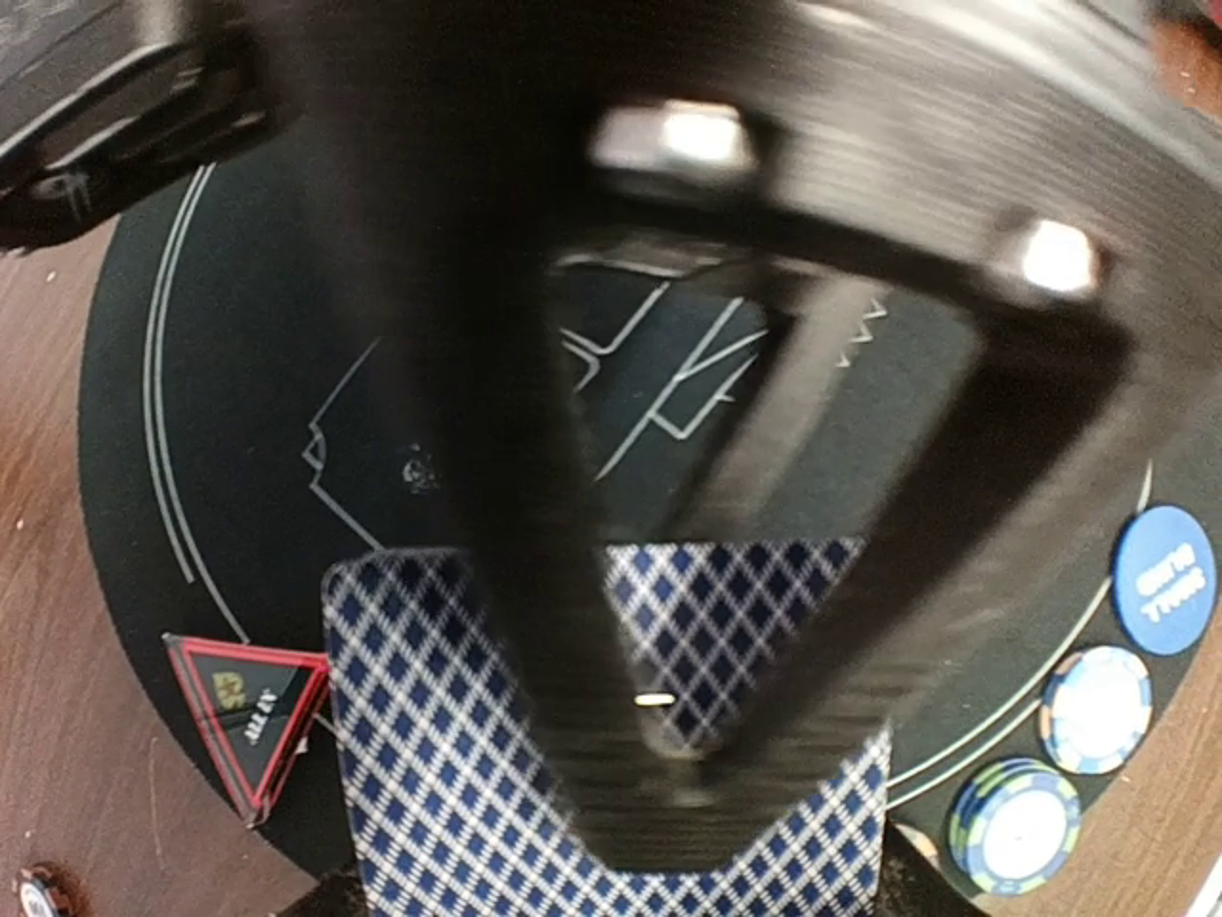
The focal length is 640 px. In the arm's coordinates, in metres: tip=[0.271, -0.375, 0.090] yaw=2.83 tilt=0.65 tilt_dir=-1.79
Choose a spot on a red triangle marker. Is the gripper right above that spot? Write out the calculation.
Red triangle marker: at (256, 698)
Going straight down, the gripper lands at: (634, 810)
Error right in the picture ≈ -0.123 m
Error up in the picture ≈ 0.001 m
Picture right, in the arm's axes = (cos(yaw), sin(yaw)) = (cos(2.83), sin(2.83)) = (-0.952, 0.307)
Picture up, in the arm's axes = (-sin(yaw), cos(yaw)) = (-0.307, -0.952)
Move = error right × picture right + error up × picture up = -0.123 × (-0.952, 0.307) + 0.001 × (-0.307, -0.952) = (0.117, -0.039) m
Target = tip + move = (0.271, -0.375) + (0.117, -0.039) = (0.388, -0.414) m
Distance to move = √(0.117² + (-0.039)²) = 0.123 m
Lined up (within 0.02 m)? 0.123 ≥ 0.02, so no
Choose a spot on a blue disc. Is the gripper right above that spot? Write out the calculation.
Blue disc: at (1165, 572)
Going straight down, the gripper lands at: (634, 810)
Error right in the picture ≈ 0.167 m
Error up in the picture ≈ 0.036 m
Picture right, in the arm's axes = (cos(yaw), sin(yaw)) = (cos(2.83), sin(2.83)) = (-0.952, 0.307)
Picture up, in the arm's axes = (-sin(yaw), cos(yaw)) = (-0.307, -0.952)
Move = error right × picture right + error up × picture up = 0.167 × (-0.952, 0.307) + 0.036 × (-0.307, -0.952) = (-0.170, 0.017) m
Target = tip + move = (0.271, -0.375) + (-0.170, 0.017) = (0.101, -0.358) m
Distance to move = √((-0.170)² + 0.017²) = 0.171 m
Lined up (within 0.02 m)? 0.171 ≥ 0.02, so no
